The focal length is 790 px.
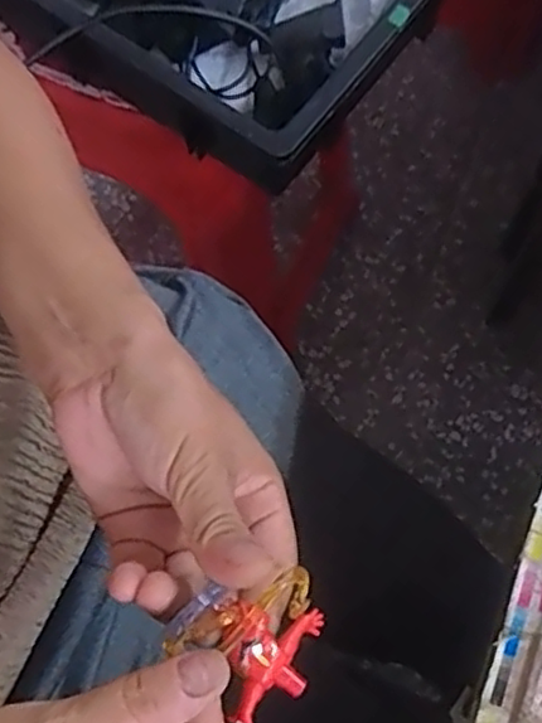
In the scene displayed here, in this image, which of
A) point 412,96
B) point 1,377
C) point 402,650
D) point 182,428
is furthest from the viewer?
point 412,96

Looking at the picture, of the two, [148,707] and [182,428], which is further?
[182,428]

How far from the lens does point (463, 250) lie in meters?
1.153

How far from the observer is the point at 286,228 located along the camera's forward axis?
3.850 feet

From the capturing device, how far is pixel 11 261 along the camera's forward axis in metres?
0.342

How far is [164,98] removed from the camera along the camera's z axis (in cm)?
62.5

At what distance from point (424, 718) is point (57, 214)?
1.346 ft

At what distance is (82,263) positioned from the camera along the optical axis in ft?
1.078

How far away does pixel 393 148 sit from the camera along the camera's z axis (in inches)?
48.37

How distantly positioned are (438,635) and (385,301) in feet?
2.116

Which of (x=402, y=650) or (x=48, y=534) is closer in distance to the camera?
(x=48, y=534)

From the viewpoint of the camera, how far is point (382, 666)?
0.546 m

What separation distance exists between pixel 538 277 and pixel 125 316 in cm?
89.1

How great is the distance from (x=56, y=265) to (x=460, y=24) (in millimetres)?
1114

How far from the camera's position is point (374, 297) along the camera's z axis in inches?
44.61

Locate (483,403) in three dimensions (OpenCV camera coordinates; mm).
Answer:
(293, 61, 1067)

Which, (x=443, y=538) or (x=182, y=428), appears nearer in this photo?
(x=182, y=428)

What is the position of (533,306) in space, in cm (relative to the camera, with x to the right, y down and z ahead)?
(36.7, -7.3, 109.2)

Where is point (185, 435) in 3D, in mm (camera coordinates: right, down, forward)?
(-30, 28, 286)

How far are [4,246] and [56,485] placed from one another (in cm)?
13.3

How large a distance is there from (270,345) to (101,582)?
19.5 cm

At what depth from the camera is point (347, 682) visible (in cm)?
54.8

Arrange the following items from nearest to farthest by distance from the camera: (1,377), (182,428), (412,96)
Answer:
(182,428) → (1,377) → (412,96)
